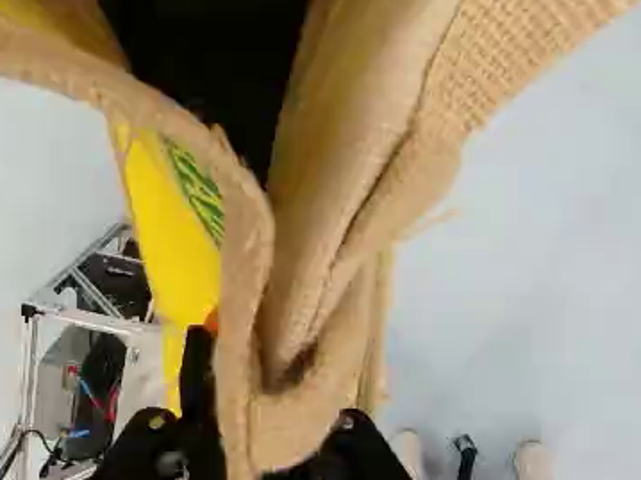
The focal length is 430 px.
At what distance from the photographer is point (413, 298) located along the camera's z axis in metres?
1.304

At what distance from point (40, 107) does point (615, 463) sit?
2.099 m

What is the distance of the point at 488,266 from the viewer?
1305 mm

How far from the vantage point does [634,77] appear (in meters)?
1.192

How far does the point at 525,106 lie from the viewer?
1.165m

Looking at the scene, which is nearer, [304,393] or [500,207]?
[304,393]

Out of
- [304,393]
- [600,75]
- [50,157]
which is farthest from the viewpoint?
[600,75]

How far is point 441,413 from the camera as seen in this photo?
4.745 feet

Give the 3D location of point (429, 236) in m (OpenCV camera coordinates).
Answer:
(0.290, -0.009, 1.240)

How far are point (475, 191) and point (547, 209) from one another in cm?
21.0

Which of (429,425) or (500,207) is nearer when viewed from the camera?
(500,207)

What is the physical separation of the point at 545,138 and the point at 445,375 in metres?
0.736

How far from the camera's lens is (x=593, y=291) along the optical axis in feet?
4.516

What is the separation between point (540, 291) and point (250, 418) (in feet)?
4.610

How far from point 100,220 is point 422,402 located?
44.38 inches

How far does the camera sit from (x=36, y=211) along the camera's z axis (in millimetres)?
1059

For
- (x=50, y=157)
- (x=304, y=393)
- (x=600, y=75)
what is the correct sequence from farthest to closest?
1. (x=600, y=75)
2. (x=50, y=157)
3. (x=304, y=393)

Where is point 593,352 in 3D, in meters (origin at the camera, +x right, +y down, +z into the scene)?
(0.815, 0.343, 1.444)

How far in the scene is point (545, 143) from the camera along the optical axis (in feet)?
3.983

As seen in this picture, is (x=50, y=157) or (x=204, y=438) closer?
(x=204, y=438)

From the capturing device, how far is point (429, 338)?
53.29 inches

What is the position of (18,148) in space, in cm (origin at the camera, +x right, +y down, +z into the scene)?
(-78.9, -24.0, 100.4)

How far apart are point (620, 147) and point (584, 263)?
324mm
